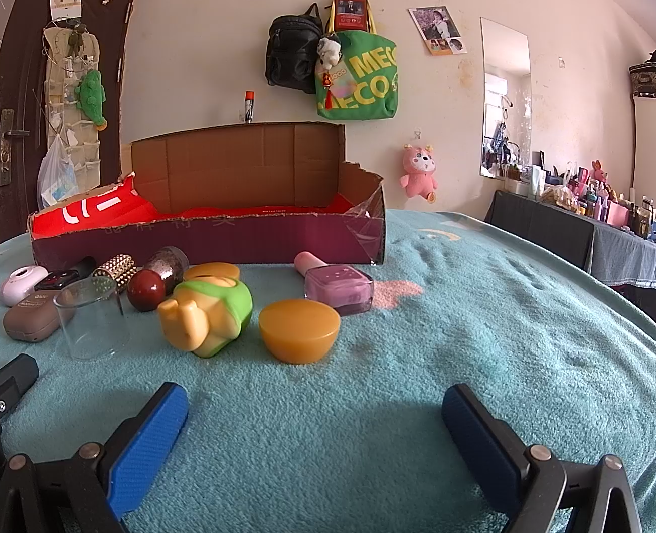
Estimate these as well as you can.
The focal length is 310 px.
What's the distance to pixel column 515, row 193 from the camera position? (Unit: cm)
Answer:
Around 121.2 cm.
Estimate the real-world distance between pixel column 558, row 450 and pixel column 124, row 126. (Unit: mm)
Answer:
My estimate is 1729 mm.
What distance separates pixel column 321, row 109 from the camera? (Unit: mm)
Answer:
Approximately 1080 mm.
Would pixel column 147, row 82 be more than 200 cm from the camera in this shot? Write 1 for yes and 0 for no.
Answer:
0
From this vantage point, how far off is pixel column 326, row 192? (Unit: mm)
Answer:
Somewhere near 482 mm.
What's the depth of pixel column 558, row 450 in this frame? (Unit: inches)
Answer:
Maybe 3.0 in.
